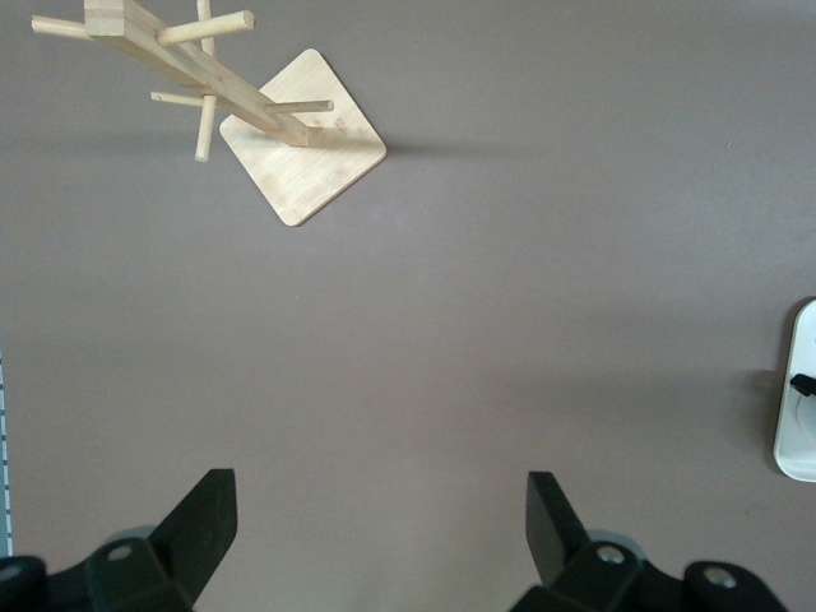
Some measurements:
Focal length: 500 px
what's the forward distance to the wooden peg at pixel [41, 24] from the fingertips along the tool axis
approximately 16.6 cm
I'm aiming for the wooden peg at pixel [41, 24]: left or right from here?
left
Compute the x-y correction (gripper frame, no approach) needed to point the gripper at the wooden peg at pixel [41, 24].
22.3 cm to the left, 22.9 cm up
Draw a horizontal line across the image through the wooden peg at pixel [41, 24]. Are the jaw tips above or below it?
below
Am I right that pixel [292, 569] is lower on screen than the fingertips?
yes
